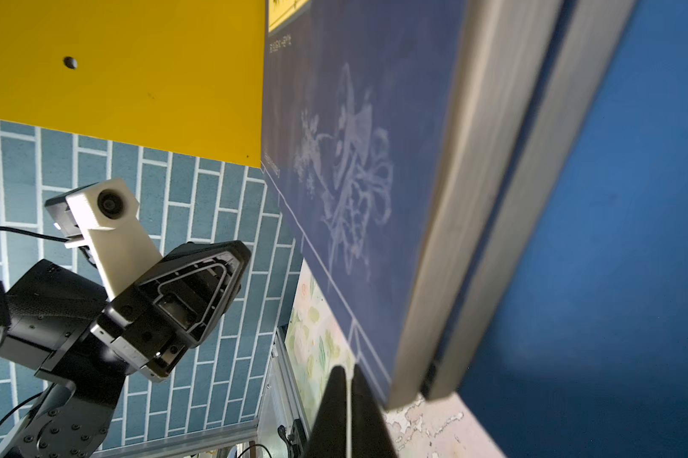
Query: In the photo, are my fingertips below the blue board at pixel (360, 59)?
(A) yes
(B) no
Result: A
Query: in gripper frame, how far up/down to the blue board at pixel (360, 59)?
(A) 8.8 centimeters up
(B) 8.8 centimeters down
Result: A
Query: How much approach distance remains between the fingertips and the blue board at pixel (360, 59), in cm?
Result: 1.9 centimeters.
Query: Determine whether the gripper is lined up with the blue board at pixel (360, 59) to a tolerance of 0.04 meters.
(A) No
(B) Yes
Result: A
